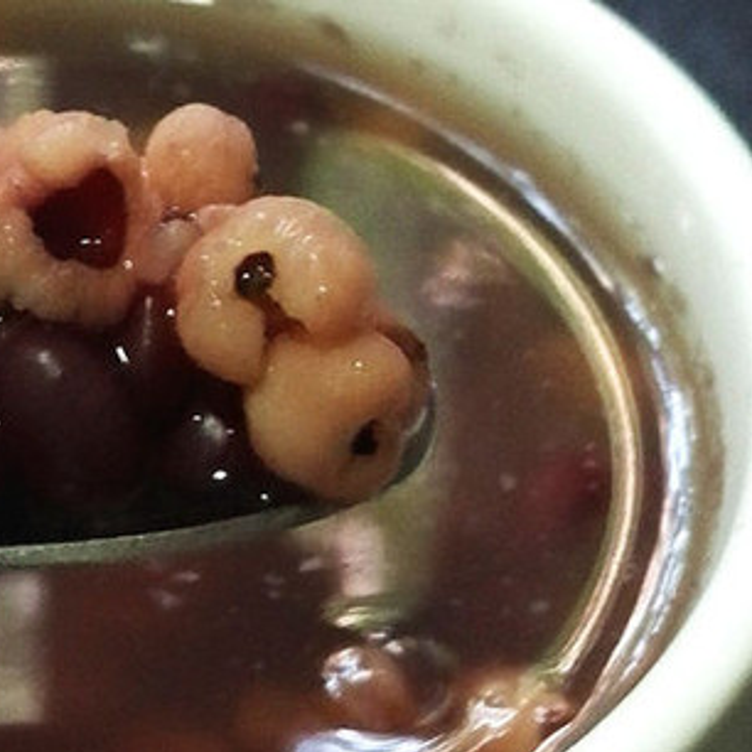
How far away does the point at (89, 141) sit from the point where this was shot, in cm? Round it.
17 centimetres
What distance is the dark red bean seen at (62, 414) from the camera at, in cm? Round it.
17 centimetres
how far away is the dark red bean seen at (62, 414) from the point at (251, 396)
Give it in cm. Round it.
1 centimetre
